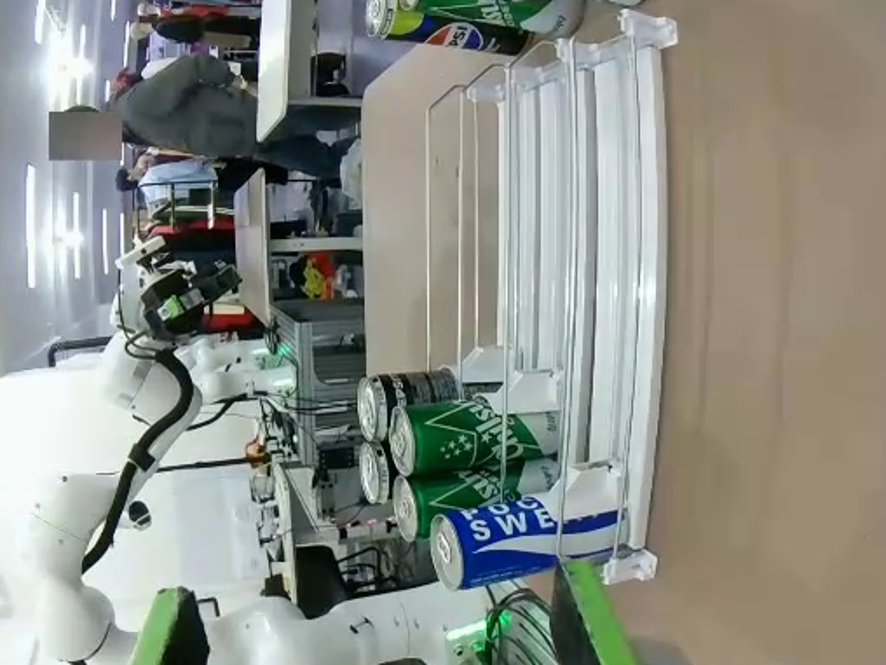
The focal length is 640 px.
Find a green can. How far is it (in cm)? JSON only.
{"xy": [459, 433], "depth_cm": 46.2}
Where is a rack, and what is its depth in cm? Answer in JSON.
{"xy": [552, 227], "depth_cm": 48.3}
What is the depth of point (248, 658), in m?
0.90
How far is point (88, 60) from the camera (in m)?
5.04
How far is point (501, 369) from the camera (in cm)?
54.4
